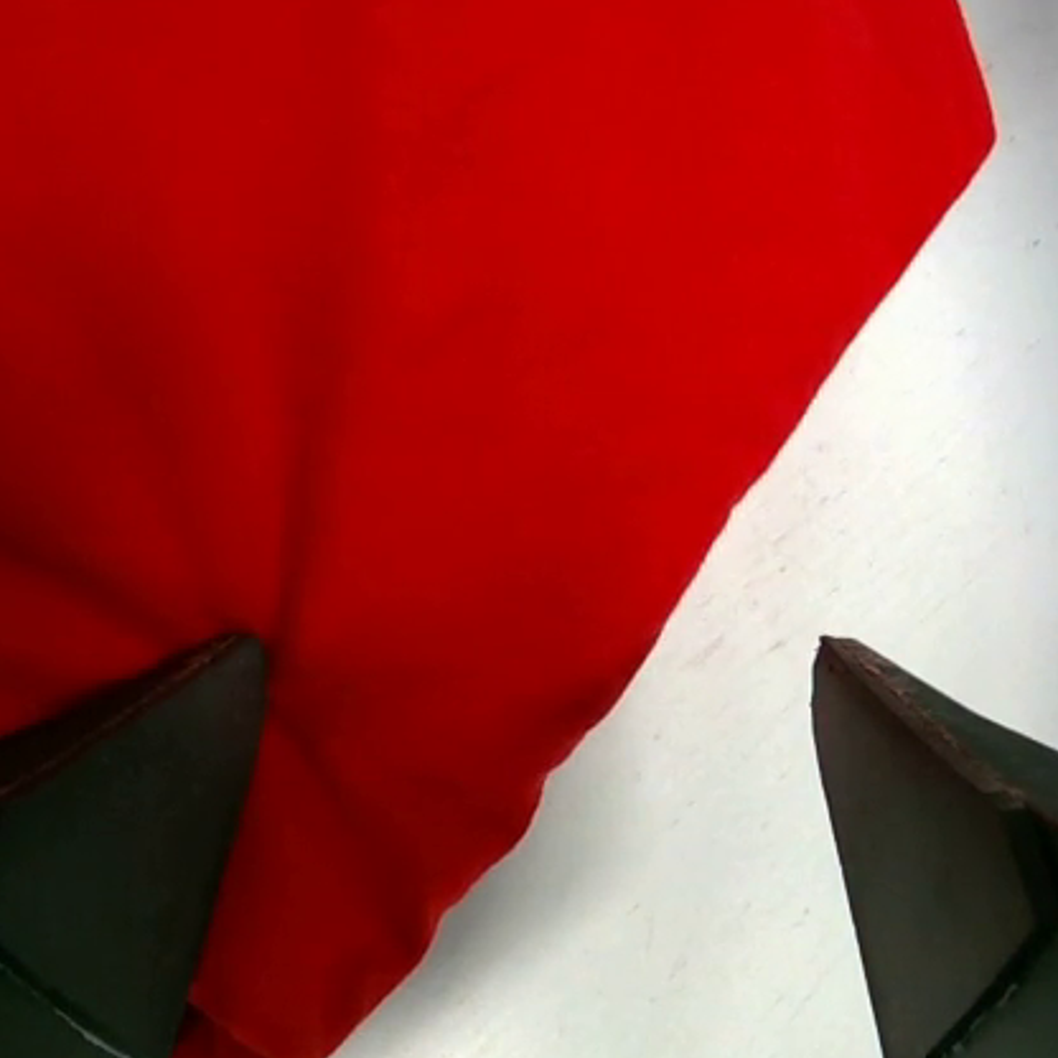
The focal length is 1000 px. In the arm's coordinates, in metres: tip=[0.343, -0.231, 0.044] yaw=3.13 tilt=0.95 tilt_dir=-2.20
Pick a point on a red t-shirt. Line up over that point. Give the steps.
Red t-shirt: pixel (331, 309)
Where the gripper would land: (443, 627)
Gap right in the picture ≈ -0.018 m
Gap up in the picture ≈ 0.052 m
Picture right, in the arm's axes = (cos(yaw), sin(yaw)) = (cos(3.13), sin(3.13)) = (-1.000, 0.012)
Picture up, in the arm's axes = (-sin(yaw), cos(yaw)) = (-0.012, -1.000)
Move = gap right × picture right + gap up × picture up = -0.018 × (-1.000, 0.012) + 0.052 × (-0.012, -1.000) = (0.017, -0.052) m
Target = tip + move = (0.343, -0.231) + (0.017, -0.052) = (0.360, -0.283) m
Length of the move = √(0.017² + (-0.052)²) = 0.055 m
Lined up before moving (within 0.02 m)? 0.055 ≥ 0.02, so no
